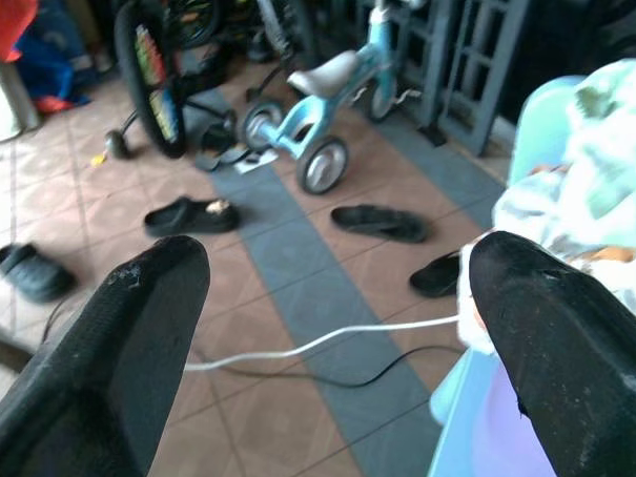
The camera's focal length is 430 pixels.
Query: Does pixel x=501, y=8 or pixel x=541, y=434 sit farther from the camera?
Result: pixel x=501, y=8
Query: i need the depth for pixel x=421, y=424
Report lengths in meters. Round it. Number only.
Result: 0.79
Query: Of the two, pixel x=117, y=196 and pixel x=309, y=439, which one is farther back?
Result: pixel x=117, y=196
Query: What distance separates pixel x=339, y=331 from pixel x=501, y=8 (meters)? Round it. Number only.
Result: 0.81
Query: Depth to pixel x=339, y=331, please. Report lengths in meters. Round it. Number only.
Result: 0.91
Query: How far does pixel x=309, y=439 sit from pixel x=117, y=196 (meters)? Round it. Number only.
Result: 0.85
Query: Give me the range from the camera to pixel x=402, y=25. Report lengths in meters. Round it. Number only.
Result: 1.19
Query: Tell me how far it is between pixel x=402, y=25 and pixel x=541, y=434. Report lengths in meters. Round it. Number only.
Result: 1.30
